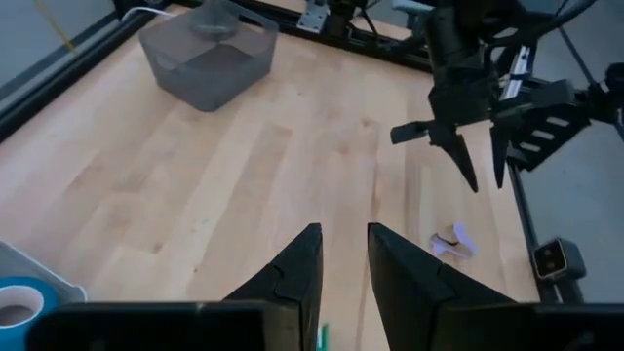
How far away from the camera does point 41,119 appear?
1.419ft

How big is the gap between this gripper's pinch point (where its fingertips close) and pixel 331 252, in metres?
0.288

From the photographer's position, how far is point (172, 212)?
0.384 metres

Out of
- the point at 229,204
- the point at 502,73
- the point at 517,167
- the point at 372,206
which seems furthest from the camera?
the point at 502,73

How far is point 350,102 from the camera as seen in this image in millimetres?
573

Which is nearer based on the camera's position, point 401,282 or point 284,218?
point 401,282

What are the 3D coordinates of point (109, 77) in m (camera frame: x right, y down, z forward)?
(-0.331, -0.164, 0.506)

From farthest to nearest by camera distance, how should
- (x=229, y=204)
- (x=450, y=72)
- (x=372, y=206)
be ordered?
(x=372, y=206) > (x=229, y=204) > (x=450, y=72)

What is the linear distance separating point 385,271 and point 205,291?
29.9 cm

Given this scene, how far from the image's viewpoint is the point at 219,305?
3.6 centimetres

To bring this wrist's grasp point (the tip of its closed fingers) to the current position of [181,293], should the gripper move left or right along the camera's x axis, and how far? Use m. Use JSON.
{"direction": "left", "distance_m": 0.149}

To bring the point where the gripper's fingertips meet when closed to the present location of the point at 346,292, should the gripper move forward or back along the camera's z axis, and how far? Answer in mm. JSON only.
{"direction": "forward", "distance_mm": 252}

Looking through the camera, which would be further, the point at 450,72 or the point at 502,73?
the point at 502,73

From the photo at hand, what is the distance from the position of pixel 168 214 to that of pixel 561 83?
0.440m

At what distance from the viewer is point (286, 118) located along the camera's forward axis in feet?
1.709

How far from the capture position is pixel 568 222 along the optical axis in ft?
5.536

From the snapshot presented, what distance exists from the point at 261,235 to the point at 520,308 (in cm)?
36.3

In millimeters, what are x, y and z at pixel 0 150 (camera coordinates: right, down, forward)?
(-395, -35, 394)

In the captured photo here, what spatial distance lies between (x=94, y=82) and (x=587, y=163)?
8.624ft

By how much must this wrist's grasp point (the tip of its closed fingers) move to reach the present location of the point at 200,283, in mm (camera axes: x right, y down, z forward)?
(-133, 94, 230)

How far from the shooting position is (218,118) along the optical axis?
49.4 cm

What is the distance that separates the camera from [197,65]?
56.2 cm

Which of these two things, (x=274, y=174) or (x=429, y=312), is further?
(x=274, y=174)

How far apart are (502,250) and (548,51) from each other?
332.8cm

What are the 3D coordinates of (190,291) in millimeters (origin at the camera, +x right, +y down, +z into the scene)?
(-131, 119, 333)

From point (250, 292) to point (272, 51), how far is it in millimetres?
555

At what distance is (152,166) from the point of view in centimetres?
42.0
